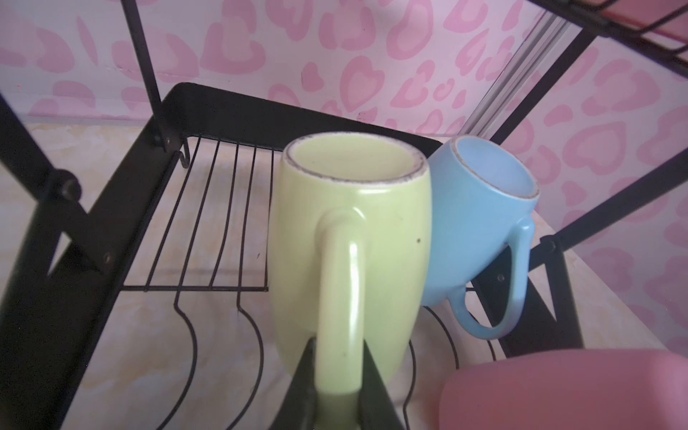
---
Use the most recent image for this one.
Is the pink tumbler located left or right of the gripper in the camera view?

Right.

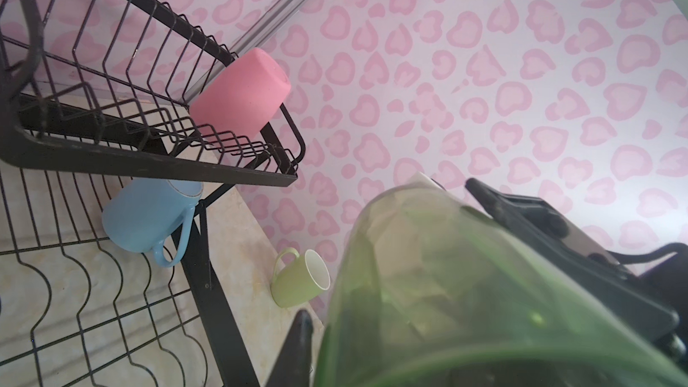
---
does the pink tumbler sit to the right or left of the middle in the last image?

Left.

